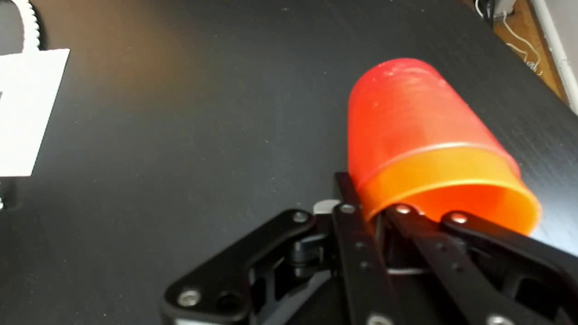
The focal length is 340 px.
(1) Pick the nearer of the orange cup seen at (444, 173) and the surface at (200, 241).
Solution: Going with the orange cup seen at (444, 173).
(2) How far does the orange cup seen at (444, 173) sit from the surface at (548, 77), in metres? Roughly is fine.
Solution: It comes to 0.74 metres.
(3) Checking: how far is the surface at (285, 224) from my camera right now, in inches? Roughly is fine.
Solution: About 5 inches from the camera.
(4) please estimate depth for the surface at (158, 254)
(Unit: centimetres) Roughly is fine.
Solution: Depth: 24 centimetres.
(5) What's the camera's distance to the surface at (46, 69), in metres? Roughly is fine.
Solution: Somewhere near 0.33 metres.
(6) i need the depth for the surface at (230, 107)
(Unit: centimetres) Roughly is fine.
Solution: Roughly 27 centimetres.
